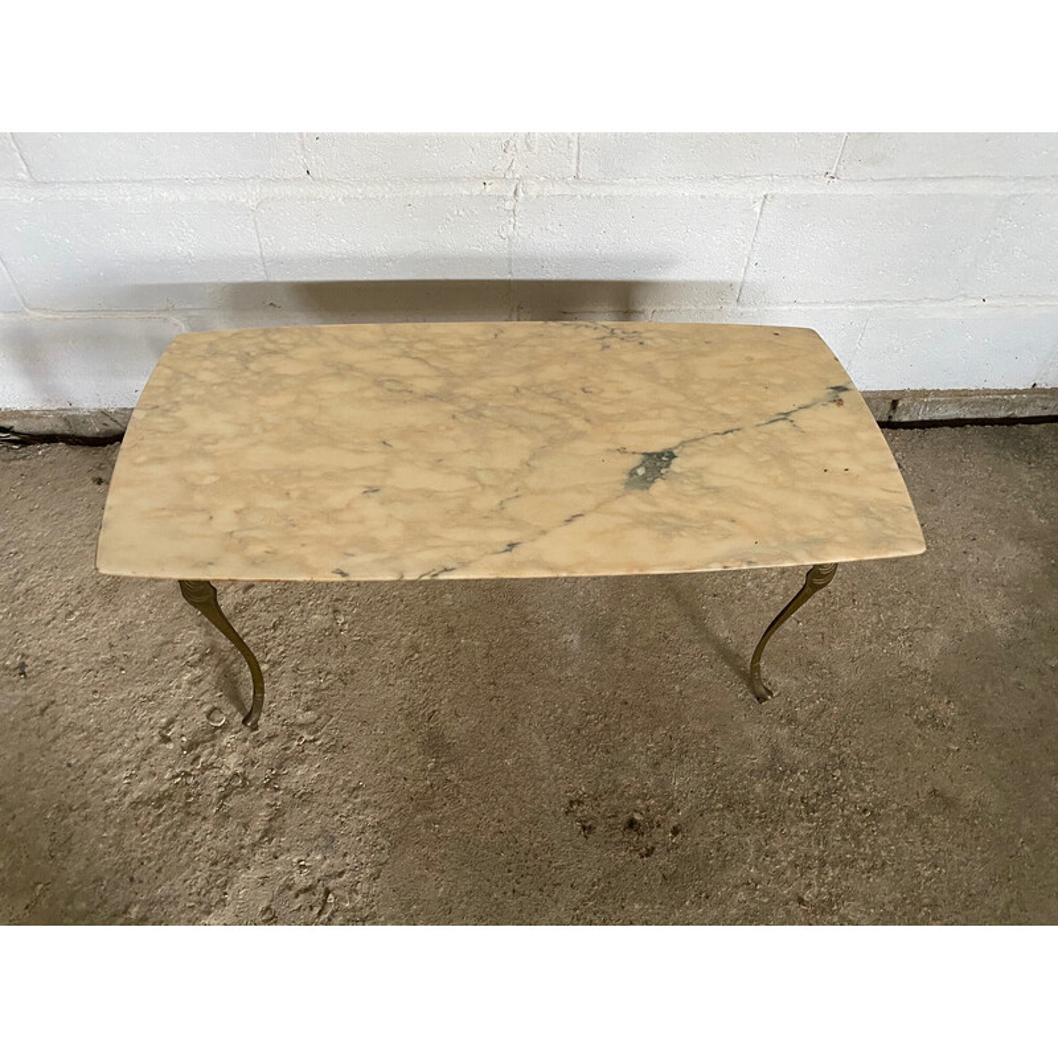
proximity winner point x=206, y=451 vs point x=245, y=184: point x=206, y=451
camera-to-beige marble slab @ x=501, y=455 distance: 1.32 meters
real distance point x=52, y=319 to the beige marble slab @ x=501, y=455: 0.82 meters
